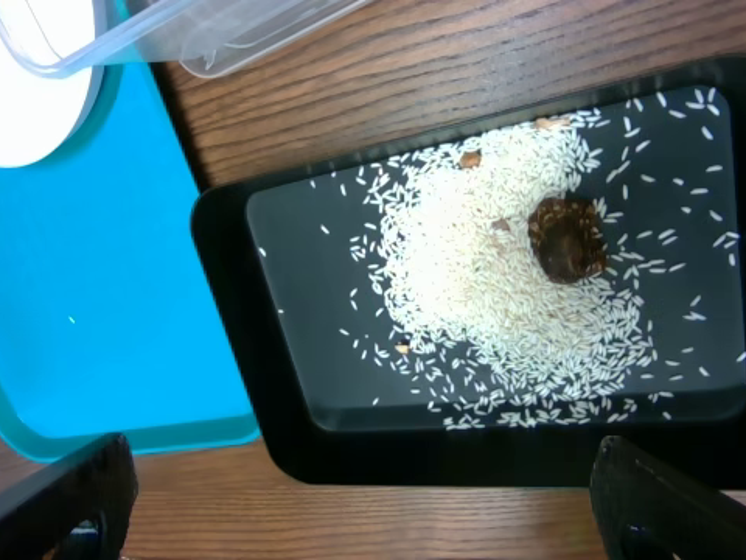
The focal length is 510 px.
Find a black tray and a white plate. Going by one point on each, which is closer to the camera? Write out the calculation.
Black tray: pixel (735, 441), depth ≈ 24.4 cm
White plate: pixel (3, 114), depth ≈ 33.4 cm
Comparison: 24.4 < 33.4
Closer: black tray
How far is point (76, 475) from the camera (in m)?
0.077
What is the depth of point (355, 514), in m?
0.363
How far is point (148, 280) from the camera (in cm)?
34.9
